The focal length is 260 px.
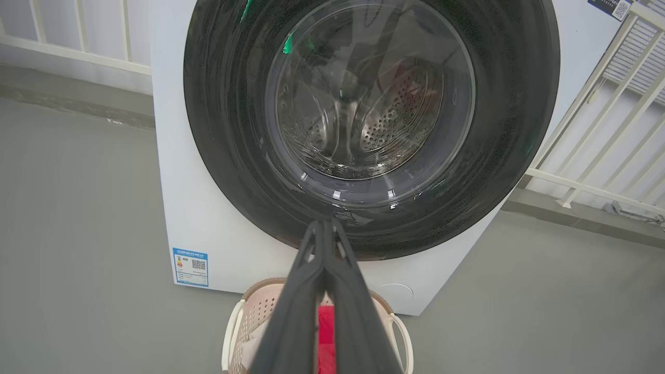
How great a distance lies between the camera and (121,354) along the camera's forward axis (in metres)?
0.401

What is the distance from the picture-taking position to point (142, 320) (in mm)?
455

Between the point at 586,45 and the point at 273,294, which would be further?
the point at 273,294

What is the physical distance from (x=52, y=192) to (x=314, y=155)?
76.5 cm

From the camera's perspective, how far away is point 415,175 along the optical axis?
421 millimetres

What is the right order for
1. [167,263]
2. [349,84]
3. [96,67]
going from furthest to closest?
[96,67]
[167,263]
[349,84]

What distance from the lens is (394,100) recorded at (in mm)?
372

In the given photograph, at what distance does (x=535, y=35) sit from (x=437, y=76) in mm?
109

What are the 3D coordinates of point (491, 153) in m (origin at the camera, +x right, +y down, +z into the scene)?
(0.218, -0.037, 0.342)

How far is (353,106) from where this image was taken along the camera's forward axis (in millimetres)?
377

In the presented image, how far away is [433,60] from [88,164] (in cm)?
101.1

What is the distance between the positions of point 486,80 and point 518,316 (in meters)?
0.726

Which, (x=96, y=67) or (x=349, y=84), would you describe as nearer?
(x=349, y=84)

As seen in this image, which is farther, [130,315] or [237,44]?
[130,315]

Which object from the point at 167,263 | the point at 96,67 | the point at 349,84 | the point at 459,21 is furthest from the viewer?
the point at 96,67

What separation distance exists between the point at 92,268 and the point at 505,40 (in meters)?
0.808

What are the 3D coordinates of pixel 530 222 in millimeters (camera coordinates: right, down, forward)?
(991, 208, 1237)

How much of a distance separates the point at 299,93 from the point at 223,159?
14.0 centimetres

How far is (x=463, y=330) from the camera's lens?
61.4cm

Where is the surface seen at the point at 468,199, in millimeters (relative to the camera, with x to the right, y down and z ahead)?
(202, 27, 372)

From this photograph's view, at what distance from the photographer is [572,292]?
2.791 feet

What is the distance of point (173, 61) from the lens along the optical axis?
30.8cm

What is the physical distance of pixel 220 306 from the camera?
51.7 cm
